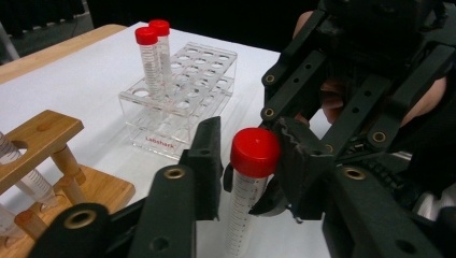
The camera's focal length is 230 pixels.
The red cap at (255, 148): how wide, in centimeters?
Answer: To fit around the red cap at (255, 148), the fingers should spread 1.8 centimeters.
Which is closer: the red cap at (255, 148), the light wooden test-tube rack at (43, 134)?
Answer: Comparing how far the red cap at (255, 148) and the light wooden test-tube rack at (43, 134) are from the camera, the nearer is the red cap.
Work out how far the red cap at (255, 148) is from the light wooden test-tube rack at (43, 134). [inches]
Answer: The straight-line distance between the red cap at (255, 148) and the light wooden test-tube rack at (43, 134) is 6.6 inches.
